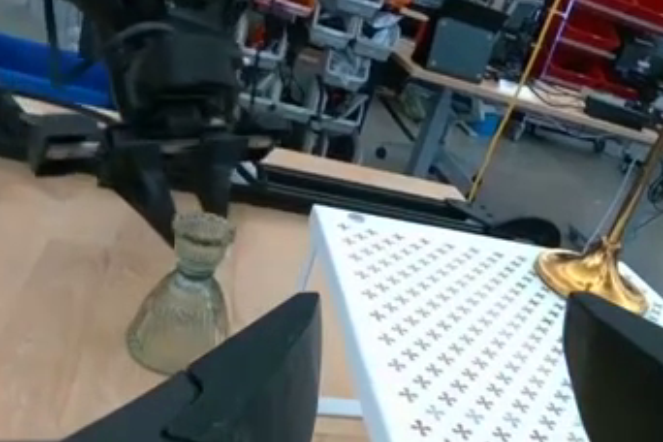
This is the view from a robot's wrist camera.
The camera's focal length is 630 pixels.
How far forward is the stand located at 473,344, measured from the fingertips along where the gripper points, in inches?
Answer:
Around 5.5 inches to go.
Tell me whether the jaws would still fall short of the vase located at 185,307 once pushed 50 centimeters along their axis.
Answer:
No
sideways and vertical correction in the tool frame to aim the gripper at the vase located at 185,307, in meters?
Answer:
It's 0.143 meters left and 0.157 meters down in the gripper's frame.
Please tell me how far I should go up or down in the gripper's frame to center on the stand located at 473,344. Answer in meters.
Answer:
Move the gripper 0.096 meters down.
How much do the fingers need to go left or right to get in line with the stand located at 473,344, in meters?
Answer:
0.030 meters right.
